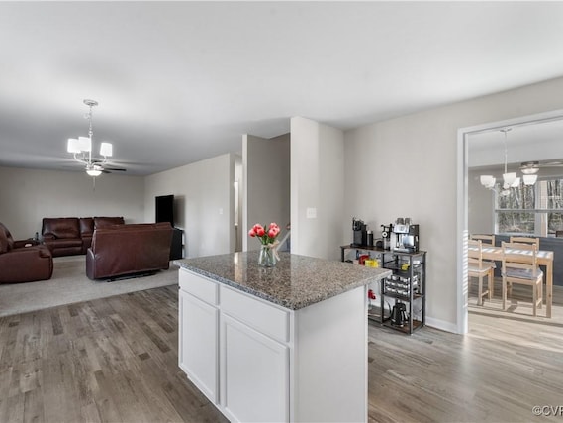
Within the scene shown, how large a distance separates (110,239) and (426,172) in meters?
4.77

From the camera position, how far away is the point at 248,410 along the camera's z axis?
148 cm

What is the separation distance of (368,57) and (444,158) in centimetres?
157

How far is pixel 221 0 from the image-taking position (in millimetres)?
1479

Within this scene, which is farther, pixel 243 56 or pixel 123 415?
pixel 243 56

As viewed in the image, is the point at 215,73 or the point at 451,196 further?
the point at 451,196

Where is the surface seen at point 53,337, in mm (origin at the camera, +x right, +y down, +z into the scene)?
(-2272, 1254, 2707)

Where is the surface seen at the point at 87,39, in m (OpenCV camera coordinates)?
(-1.28, -1.14, 1.80)

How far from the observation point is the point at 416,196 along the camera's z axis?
3228mm

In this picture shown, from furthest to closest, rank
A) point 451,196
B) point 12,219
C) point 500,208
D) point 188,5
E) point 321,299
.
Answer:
1. point 12,219
2. point 500,208
3. point 451,196
4. point 188,5
5. point 321,299

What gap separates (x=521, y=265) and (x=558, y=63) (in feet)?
8.14

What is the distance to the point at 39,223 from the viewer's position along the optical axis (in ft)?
25.5

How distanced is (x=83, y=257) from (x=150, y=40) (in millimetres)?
7372

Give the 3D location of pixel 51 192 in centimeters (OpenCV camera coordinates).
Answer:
(-674, -55, 796)

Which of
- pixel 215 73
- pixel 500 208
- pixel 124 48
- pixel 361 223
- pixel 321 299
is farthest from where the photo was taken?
pixel 500 208

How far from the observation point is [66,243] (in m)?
7.16

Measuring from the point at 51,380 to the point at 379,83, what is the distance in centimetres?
358

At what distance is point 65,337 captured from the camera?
2.71 meters

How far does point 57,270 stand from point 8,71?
4.66m

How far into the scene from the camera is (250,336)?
1447mm

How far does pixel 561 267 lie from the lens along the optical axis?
4.30 m

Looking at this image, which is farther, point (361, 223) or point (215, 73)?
point (361, 223)

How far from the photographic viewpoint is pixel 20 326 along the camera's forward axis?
2.95 m
